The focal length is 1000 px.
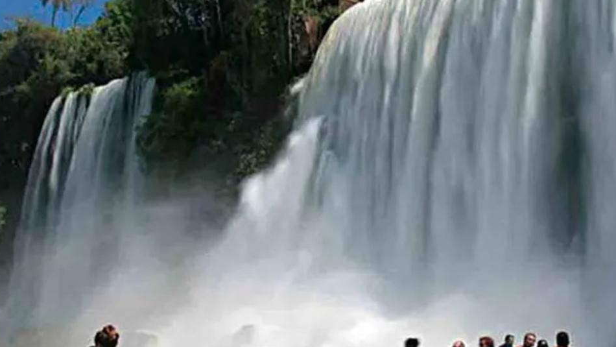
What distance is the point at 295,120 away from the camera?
3533 cm

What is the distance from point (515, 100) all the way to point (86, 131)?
73.9 feet

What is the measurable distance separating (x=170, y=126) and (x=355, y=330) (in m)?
16.3

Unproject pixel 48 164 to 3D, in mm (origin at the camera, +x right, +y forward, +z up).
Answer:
(-11777, 45137, 423)

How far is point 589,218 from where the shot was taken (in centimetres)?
2348

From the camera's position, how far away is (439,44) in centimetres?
2935

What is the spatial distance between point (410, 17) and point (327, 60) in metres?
4.40

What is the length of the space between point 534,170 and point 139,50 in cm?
2196

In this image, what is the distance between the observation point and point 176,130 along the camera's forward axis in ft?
125

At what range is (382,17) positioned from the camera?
32.5 meters

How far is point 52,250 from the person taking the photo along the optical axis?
44002 mm

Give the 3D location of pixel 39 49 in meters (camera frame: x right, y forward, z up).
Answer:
(-13.87, 51.38, 6.40)

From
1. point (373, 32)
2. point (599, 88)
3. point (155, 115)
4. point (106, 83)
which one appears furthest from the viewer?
point (106, 83)

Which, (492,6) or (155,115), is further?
(155,115)

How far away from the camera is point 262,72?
122ft

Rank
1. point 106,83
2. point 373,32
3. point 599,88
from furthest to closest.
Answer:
point 106,83, point 373,32, point 599,88

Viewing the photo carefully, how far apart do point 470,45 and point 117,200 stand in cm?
1902

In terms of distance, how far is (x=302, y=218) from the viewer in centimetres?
3258

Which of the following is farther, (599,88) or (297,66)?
(297,66)

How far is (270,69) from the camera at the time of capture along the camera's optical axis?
37.3 meters

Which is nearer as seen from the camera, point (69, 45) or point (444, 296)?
point (444, 296)

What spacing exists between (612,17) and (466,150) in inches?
211

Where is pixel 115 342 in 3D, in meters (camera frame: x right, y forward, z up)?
(-1.28, 6.57, -1.12)
